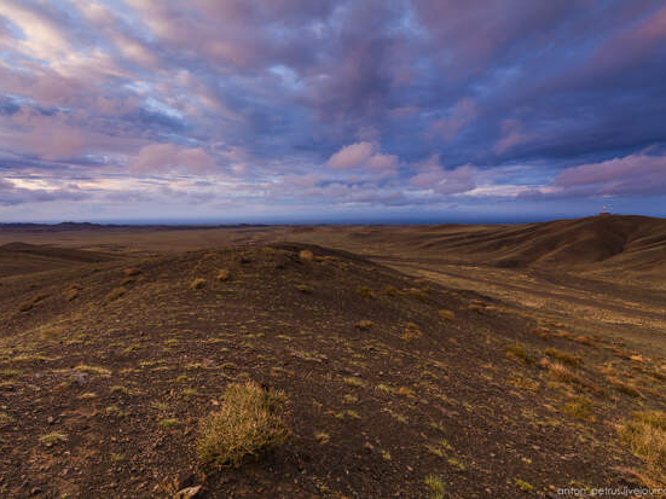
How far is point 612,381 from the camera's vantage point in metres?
11.9

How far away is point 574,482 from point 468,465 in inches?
89.2

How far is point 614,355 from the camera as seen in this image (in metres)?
16.1

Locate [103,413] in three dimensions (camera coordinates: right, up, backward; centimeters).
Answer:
(-443, -318, -521)

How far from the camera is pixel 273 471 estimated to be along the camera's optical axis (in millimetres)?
4241

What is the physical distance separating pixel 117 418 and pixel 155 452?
1.48 meters

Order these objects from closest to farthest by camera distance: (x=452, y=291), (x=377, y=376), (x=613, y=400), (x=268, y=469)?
(x=268, y=469)
(x=377, y=376)
(x=613, y=400)
(x=452, y=291)

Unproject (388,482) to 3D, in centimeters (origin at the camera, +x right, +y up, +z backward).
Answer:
(96, -406, -474)

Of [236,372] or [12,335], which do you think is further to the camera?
[12,335]

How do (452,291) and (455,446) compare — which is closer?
(455,446)

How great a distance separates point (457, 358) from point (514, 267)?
64.6 m

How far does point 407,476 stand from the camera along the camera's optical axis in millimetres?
4994

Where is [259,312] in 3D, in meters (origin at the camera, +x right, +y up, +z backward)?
(-3.37, -2.91, -12.42)

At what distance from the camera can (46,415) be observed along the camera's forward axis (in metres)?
5.05

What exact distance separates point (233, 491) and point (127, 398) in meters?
3.63

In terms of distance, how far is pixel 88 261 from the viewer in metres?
49.3

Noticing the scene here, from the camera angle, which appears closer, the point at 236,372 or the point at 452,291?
the point at 236,372

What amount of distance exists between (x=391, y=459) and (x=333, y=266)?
16837mm

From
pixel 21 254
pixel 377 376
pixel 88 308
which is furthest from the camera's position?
pixel 21 254

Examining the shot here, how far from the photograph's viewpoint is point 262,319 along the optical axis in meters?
11.7

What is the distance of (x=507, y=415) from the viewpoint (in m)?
7.97

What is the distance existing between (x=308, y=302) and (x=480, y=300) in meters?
20.4

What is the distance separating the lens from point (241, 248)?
23.2 meters
